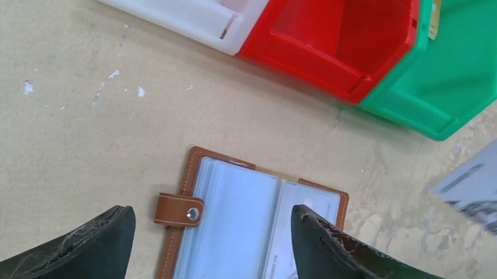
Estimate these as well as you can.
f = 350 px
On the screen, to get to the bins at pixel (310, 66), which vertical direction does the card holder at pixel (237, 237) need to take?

up

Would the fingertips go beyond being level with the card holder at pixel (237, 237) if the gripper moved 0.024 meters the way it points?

No.

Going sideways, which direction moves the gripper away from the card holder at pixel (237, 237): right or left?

left

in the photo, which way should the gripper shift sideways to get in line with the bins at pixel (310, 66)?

right

